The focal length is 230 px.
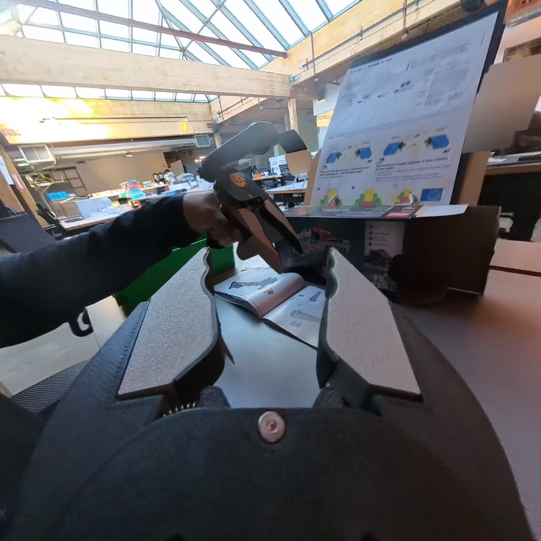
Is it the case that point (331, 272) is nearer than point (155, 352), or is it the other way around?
point (155, 352)

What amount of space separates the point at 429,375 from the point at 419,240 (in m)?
0.319

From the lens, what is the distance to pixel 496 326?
0.300 meters

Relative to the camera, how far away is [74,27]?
4.053 metres

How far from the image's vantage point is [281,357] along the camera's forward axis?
31.0 cm

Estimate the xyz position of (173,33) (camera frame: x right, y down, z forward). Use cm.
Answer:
(-175.9, -430.0, 412.6)

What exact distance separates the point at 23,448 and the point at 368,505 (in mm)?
397

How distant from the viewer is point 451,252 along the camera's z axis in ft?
1.093

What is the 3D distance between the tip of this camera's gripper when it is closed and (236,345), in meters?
0.235

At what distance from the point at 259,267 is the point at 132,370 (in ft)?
1.730

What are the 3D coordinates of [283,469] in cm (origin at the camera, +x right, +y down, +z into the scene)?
(0.2, 3.8, 4.4)

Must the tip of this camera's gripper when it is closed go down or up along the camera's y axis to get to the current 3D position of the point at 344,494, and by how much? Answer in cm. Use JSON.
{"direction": "down", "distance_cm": 5.4}

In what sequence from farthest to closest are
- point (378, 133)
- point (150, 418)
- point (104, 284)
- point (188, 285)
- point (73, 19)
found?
point (73, 19)
point (378, 133)
point (104, 284)
point (188, 285)
point (150, 418)

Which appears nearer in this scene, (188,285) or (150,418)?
(150,418)

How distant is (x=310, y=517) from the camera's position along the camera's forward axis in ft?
0.126

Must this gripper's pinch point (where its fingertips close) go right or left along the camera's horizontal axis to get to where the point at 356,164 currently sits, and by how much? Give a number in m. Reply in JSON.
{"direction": "right", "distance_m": 0.192}

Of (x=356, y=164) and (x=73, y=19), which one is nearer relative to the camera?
(x=356, y=164)

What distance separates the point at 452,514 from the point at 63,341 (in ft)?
8.229

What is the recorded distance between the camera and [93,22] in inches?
164.17

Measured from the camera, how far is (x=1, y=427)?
257mm

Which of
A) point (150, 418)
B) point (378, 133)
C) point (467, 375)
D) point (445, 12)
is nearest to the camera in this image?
point (150, 418)

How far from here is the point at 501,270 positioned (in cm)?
41.5

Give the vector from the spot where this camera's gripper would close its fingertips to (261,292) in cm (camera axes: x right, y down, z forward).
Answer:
(-1.7, 5.5, 27.2)

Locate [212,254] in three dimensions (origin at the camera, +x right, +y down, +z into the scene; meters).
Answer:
(-0.144, -0.041, 0.565)

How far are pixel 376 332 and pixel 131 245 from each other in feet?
1.199

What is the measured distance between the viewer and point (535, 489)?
162mm

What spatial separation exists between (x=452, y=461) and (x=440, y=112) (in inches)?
22.34
